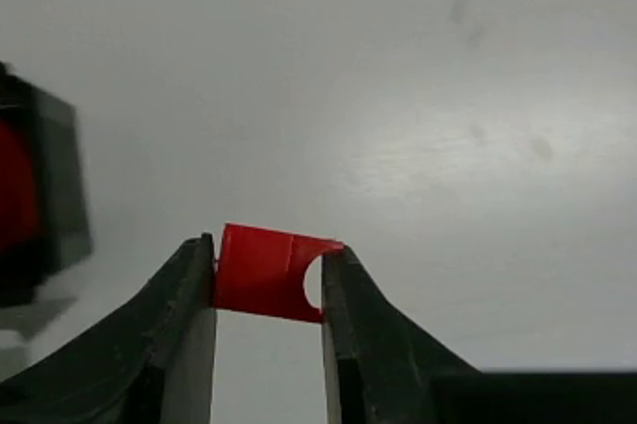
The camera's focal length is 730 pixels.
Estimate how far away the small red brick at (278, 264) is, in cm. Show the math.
Actual size ≈ 1.5 cm
Endpoints: (270, 315), (283, 233)
Size in pixels = √((283 − 270)² + (315 − 233)²) = 83 px
Distance = focal length × actual size / size in pixels = 730 × 1.5 / 83 = 13.2 cm
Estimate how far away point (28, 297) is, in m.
0.253
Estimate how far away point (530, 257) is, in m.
0.386
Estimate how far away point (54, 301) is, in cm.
35.6
